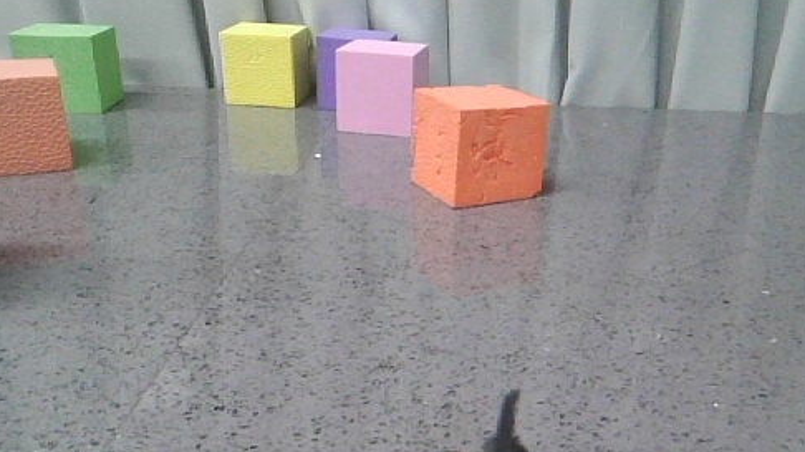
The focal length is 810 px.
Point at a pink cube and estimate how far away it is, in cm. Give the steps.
Position in the image: (380, 75)
Endpoints: (382, 42), (382, 133)
Size in pixels = 133 - 42 = 91 px
Physical size: about 6.8 cm
Depth = focal length * physical size / size in pixels = 810 * 6.8 / 91 = 60.5 cm
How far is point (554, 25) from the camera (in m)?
0.723
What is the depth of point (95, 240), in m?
0.422
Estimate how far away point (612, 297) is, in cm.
38.5
